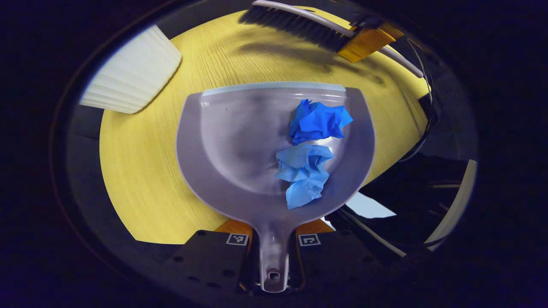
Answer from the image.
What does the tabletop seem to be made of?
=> Light, yellowish wood
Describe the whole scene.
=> A dustpan holding two crumpled blue pieces, one darker than the other, is over a yellowish tabletop. A brush with dark bristles is at the top, and a white ribbed object is at the upper left. The view is round and distorted, with black around the edges and dark gripper parts at the bottom.
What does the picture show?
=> A wide-angle view shows a dustpan with crumpled blue pieces in it over a yellowish table, with a brush nearby.
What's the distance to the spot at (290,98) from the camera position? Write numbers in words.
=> Twelve centimetres.
